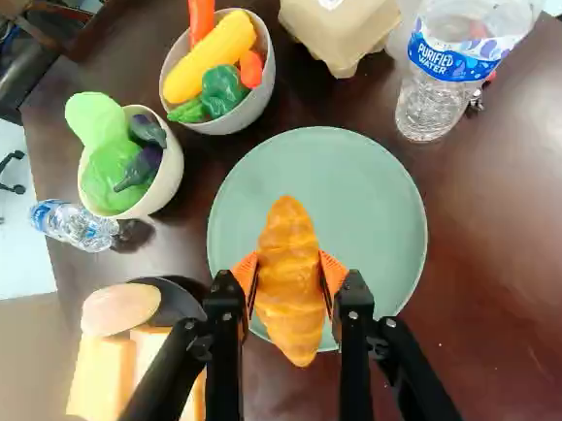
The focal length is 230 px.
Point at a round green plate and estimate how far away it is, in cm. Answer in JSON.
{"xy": [357, 190], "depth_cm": 26.4}
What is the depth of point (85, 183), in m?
0.299
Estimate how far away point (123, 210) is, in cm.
30.8
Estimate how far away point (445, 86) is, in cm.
17.8
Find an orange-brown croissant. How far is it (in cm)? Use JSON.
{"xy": [289, 304], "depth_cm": 16.9}
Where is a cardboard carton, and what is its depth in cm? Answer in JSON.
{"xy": [343, 26], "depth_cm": 24.3}
